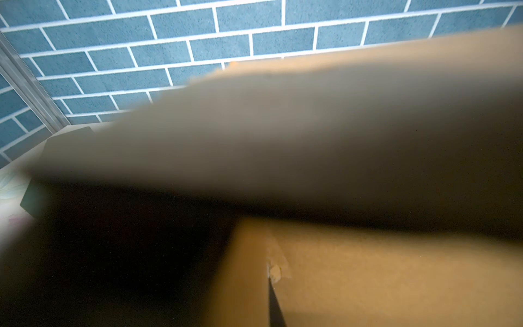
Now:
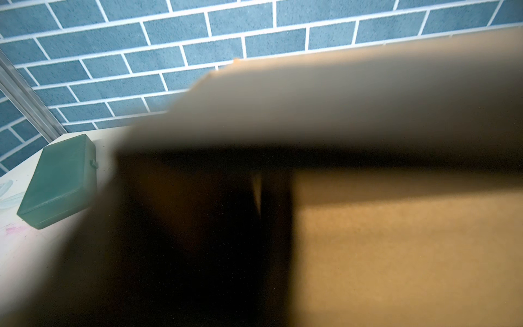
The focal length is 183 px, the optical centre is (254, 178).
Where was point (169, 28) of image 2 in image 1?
[176, 22]
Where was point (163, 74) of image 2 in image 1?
[169, 69]
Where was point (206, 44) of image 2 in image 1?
[213, 39]
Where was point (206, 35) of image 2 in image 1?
[213, 31]
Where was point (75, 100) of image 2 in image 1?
[80, 92]
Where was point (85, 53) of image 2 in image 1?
[91, 45]
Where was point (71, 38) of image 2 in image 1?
[77, 29]
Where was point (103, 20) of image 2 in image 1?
[110, 12]
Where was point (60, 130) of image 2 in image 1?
[64, 122]
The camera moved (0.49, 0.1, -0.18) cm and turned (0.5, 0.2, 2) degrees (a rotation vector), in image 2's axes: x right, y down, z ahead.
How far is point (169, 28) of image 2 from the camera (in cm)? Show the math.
Same point in image 1: (176, 22)
Lens distortion: small, but non-square pixels can throw off triangulation
Depth ~ 35.3 cm
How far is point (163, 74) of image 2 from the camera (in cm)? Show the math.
Same point in image 1: (169, 69)
Lens distortion: small, but non-square pixels can throw off triangulation
Depth ~ 40.4 cm
